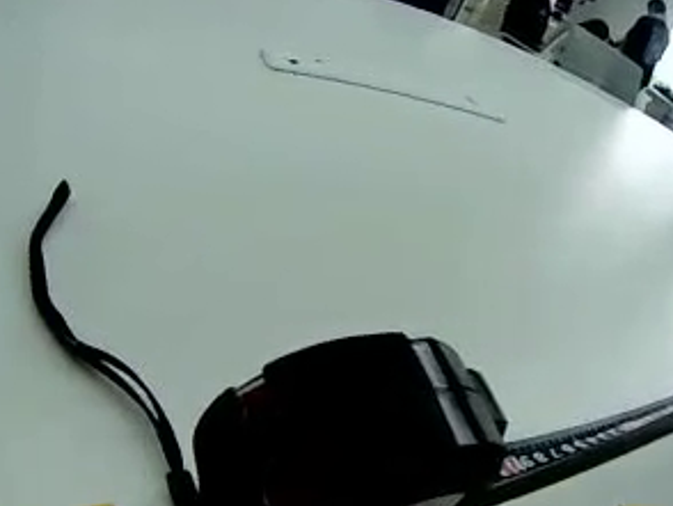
est. distance the case at x=337, y=456 to point x=504, y=472 = 12.0 cm
the case at x=337, y=456 distance to camera = 9.6 cm
farther of point x=305, y=175 and point x=211, y=337 = point x=305, y=175
depth reading for point x=504, y=472 = 17.9 cm
point x=662, y=211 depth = 58.8 cm
distance from camera to point x=3, y=214 = 20.5 cm
